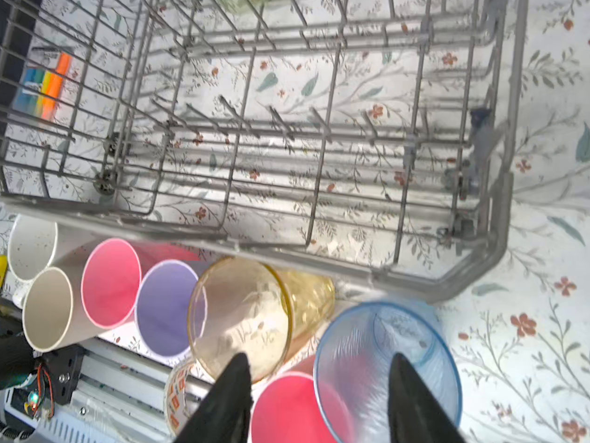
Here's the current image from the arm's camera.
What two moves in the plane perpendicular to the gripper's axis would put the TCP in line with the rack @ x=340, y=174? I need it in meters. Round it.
0.03 meters right, 0.06 meters down.

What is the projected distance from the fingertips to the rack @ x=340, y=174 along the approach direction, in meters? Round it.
0.26 meters.

